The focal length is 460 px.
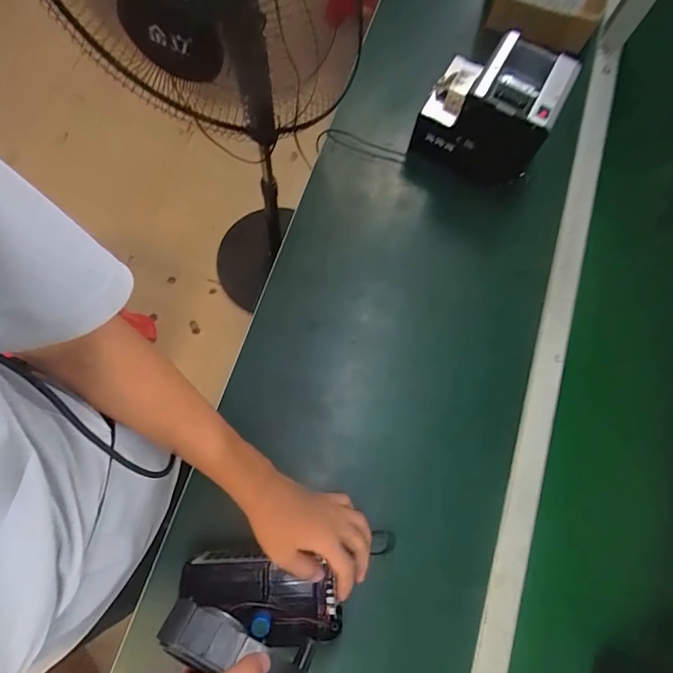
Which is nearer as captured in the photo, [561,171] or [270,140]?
[561,171]

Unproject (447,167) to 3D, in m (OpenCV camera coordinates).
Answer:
(0.169, -0.259, 0.697)

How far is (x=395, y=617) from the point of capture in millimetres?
599

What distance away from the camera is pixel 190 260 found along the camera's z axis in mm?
1420

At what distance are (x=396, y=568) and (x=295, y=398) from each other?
26.8cm

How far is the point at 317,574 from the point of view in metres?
0.47

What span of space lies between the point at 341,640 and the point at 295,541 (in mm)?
246

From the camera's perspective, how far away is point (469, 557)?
1.971 feet

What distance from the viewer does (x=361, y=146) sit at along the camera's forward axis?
730 mm

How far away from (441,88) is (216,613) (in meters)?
0.71

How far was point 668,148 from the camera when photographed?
34.56 inches

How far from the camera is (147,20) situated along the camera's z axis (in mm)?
517

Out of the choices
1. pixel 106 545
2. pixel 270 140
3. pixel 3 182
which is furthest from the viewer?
pixel 270 140

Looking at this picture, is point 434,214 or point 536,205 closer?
point 536,205

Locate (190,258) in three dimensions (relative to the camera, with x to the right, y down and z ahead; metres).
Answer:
(-0.455, -0.242, 1.420)

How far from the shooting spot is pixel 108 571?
422mm

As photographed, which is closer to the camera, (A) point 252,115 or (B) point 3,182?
(B) point 3,182

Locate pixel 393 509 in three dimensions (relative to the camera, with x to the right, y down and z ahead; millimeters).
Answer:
(78, 235, 621)

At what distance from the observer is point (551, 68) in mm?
598

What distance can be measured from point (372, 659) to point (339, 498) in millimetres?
247

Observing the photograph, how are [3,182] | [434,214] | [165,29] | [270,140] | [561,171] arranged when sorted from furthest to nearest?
[270,140] → [434,214] → [561,171] → [165,29] → [3,182]

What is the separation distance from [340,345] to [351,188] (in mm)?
244

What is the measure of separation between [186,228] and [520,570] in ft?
4.01
